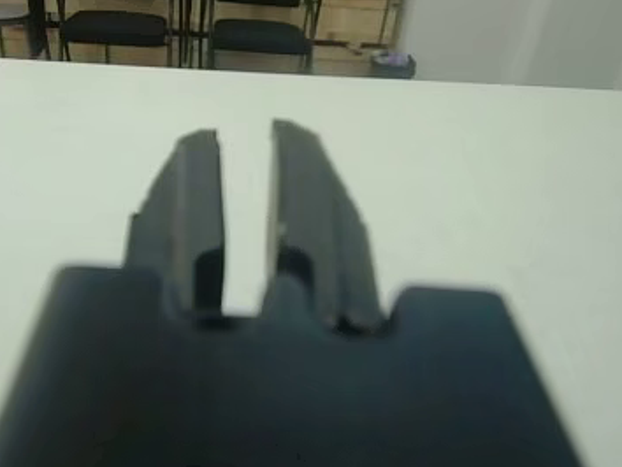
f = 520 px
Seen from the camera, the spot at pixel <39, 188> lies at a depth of 331mm.
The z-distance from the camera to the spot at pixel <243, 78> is 587mm.
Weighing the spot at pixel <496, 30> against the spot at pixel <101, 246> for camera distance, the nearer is the spot at pixel <101, 246>.
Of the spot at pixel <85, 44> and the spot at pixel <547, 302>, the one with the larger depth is the spot at pixel <85, 44>.
